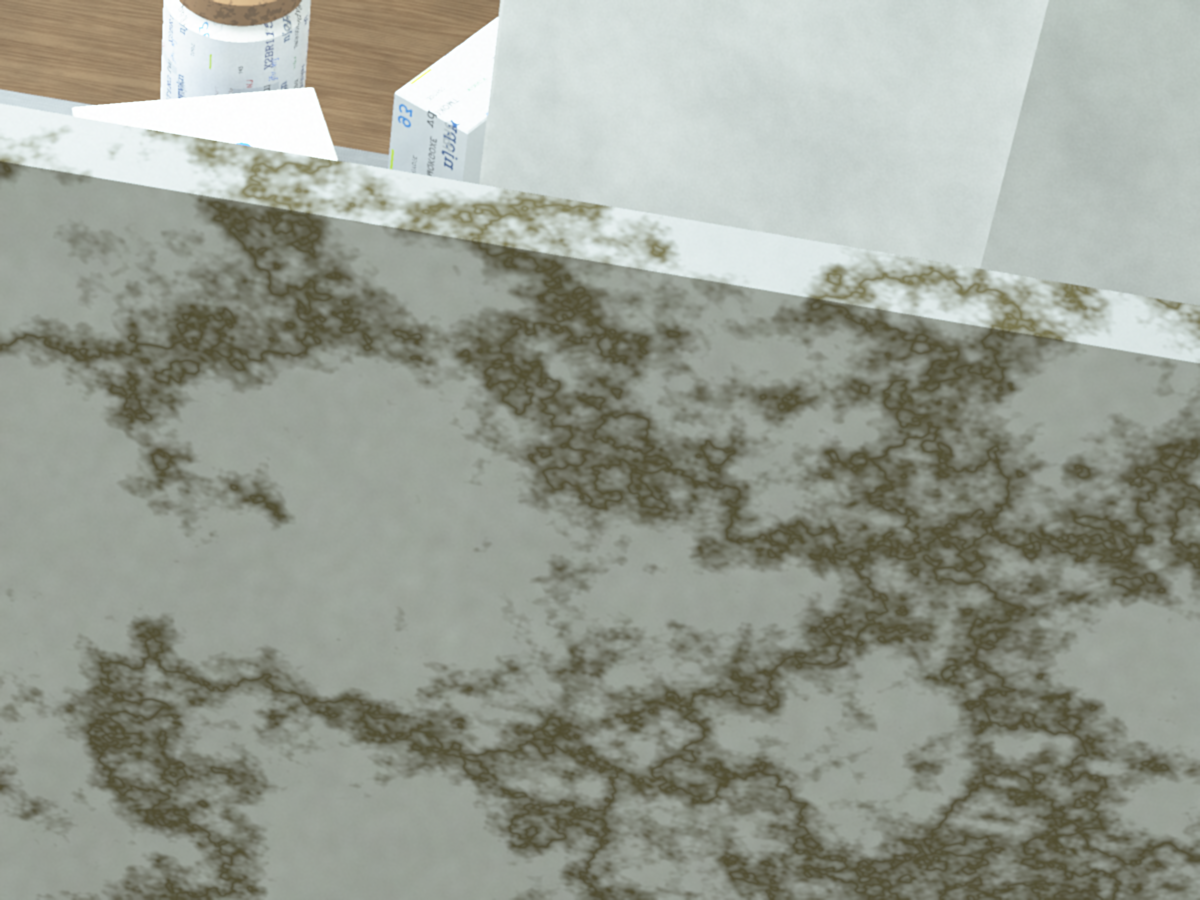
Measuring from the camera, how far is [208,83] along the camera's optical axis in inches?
60.07

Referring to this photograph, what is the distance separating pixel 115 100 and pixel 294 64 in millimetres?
1119

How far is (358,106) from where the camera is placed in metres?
2.65

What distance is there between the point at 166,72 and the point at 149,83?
1118 mm

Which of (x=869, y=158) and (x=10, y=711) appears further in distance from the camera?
(x=869, y=158)

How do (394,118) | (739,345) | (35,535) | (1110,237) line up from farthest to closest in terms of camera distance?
(394,118) > (1110,237) > (35,535) > (739,345)

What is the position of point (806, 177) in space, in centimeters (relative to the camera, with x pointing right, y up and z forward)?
(7.5, 9.8, 123.7)

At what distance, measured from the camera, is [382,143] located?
2.62m

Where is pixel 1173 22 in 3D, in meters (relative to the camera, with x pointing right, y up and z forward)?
(0.183, 0.137, 1.093)

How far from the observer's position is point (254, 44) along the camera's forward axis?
1.51 meters

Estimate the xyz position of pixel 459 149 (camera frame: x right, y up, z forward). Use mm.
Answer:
(-59, 127, 1442)

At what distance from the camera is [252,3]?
4.915 feet

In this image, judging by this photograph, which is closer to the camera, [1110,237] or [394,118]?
[1110,237]

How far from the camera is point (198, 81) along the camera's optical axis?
152.7 cm

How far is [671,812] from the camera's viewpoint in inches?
35.76

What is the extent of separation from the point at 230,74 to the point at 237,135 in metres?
0.14

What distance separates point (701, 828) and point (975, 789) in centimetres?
7.5

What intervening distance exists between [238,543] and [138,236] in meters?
0.10

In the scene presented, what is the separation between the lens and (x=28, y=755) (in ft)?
3.03

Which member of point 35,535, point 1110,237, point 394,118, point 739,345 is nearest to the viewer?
point 739,345

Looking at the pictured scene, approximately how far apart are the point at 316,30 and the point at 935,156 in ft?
5.17

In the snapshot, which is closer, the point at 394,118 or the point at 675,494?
the point at 675,494

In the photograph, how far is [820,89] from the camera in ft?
3.97
